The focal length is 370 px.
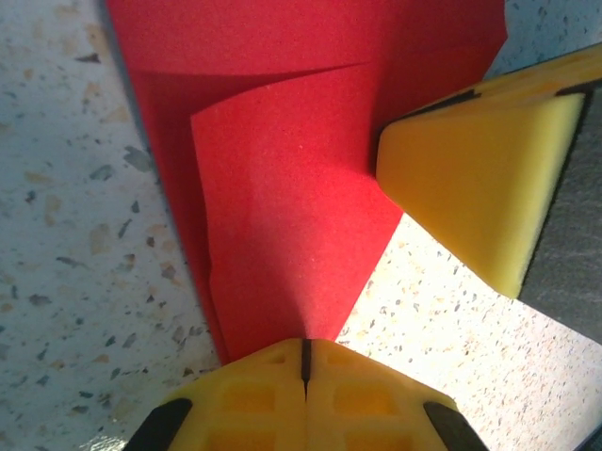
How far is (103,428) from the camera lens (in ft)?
0.235

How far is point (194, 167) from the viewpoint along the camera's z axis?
0.215 ft

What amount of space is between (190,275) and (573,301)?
0.228ft

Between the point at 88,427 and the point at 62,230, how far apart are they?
40 millimetres

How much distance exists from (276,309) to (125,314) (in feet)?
0.105

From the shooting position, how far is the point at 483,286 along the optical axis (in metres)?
0.136

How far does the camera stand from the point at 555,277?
6.2 centimetres

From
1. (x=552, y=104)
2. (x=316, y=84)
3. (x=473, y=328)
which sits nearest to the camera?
(x=552, y=104)

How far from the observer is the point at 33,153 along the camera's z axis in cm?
5.3

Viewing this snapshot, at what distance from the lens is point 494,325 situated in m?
0.150

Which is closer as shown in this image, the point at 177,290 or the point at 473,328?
the point at 177,290

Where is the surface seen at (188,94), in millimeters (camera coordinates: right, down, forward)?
(-19, -22, 62)

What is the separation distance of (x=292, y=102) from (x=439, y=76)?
4.3 cm

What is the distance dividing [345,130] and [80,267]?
0.190ft

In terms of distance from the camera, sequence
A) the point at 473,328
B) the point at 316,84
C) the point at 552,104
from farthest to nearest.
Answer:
the point at 473,328
the point at 316,84
the point at 552,104

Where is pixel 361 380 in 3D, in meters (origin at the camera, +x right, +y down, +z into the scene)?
(0.012, 0.030, 0.070)

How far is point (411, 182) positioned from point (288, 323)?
43 mm

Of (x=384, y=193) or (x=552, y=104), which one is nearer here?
(x=552, y=104)

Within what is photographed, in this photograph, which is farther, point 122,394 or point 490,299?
point 490,299

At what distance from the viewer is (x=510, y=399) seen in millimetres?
185

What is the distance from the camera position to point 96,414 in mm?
70

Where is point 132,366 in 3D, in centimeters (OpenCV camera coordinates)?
(-3.3, 2.8, 7.1)

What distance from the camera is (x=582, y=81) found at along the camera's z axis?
0.055 m
